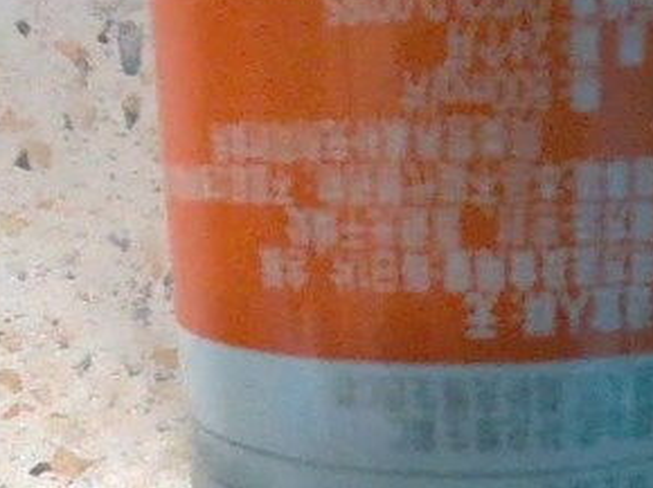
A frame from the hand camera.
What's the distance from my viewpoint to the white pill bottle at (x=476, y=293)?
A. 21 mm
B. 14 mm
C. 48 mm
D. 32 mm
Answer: C
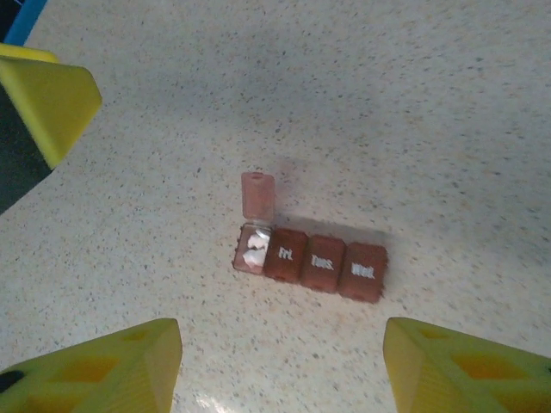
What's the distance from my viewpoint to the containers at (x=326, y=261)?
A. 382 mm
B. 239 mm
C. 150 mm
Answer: B
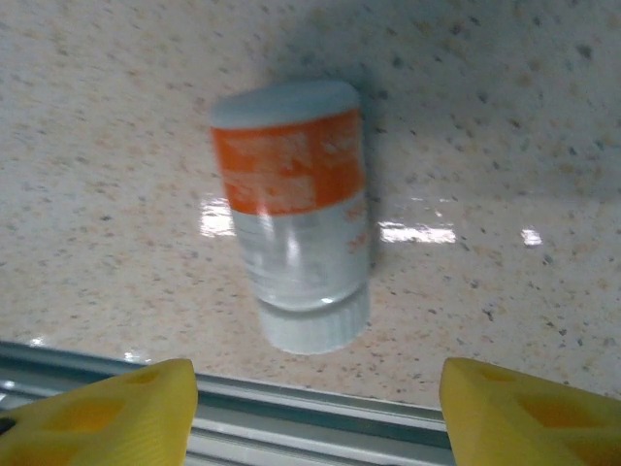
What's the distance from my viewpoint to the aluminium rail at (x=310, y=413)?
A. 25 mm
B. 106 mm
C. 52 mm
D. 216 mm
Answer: D
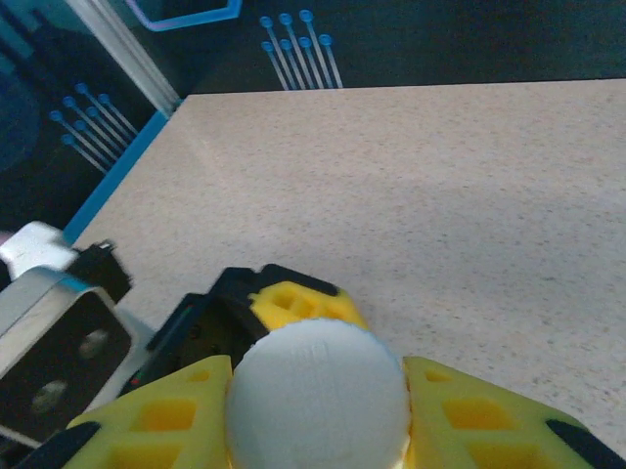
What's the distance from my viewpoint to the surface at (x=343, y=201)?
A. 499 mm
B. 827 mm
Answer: A
